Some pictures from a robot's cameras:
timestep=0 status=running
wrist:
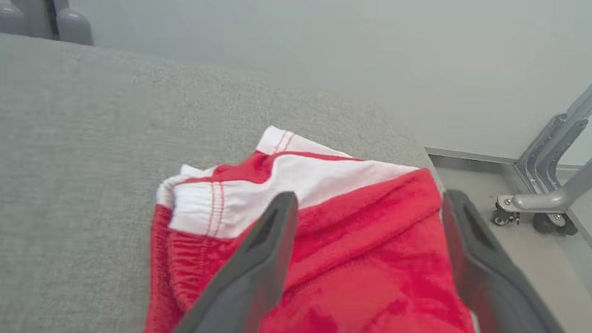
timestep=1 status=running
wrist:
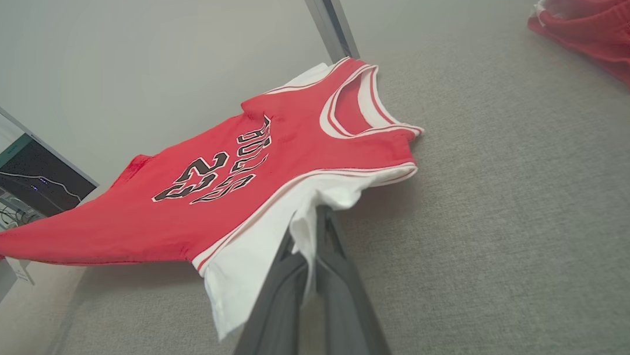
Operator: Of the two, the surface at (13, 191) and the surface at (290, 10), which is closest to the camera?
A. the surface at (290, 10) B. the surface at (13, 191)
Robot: A
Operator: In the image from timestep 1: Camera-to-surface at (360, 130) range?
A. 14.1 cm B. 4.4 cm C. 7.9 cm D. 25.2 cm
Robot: D
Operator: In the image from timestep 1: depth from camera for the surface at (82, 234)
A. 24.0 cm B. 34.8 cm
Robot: A
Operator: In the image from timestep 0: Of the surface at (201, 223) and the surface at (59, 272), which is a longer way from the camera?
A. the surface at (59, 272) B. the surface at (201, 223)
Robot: A
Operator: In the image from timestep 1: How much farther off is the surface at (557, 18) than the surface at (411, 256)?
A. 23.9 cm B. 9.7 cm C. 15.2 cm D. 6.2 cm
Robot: D
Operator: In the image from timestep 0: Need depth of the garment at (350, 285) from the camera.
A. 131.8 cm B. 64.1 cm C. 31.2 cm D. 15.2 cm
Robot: D
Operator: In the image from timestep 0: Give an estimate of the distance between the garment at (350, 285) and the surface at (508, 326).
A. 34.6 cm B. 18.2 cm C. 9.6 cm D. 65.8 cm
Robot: C
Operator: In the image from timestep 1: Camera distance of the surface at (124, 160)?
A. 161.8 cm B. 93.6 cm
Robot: B
